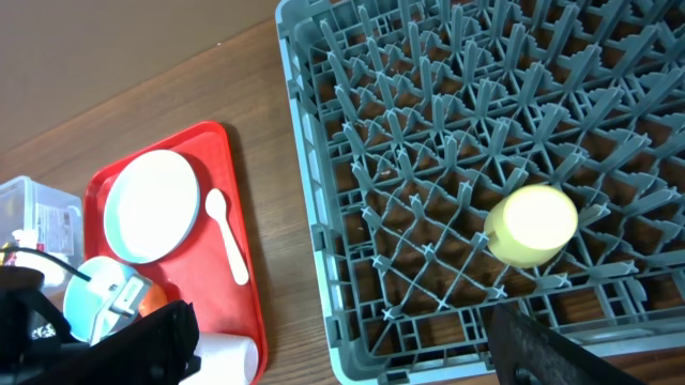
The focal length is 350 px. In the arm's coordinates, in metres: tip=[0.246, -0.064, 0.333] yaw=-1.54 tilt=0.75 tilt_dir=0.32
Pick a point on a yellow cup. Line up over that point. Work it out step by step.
Yellow cup: pixel (532, 224)
Where the gripper would land: (416, 300)
Offset right in the image: about 0.107 m
Offset up in the image: about 0.064 m
Image right, in the arm's axes = (cos(yaw), sin(yaw)) = (cos(-1.54), sin(-1.54)) = (0.031, -1.000)
Image up, in the arm's axes = (-sin(yaw), cos(yaw)) = (1.000, 0.031)
Move = offset right * image right + offset up * image up = 0.107 * (0.031, -1.000) + 0.064 * (1.000, 0.031) = (0.067, -0.105) m
Goal = tip + move = (0.246, -0.064) + (0.067, -0.105) = (0.313, -0.169) m
Distance to move = sqrt(0.067^2 + (-0.105)^2) = 0.125 m
Lined up before moving (within 0.02 m)? 0.125 >= 0.02, so no
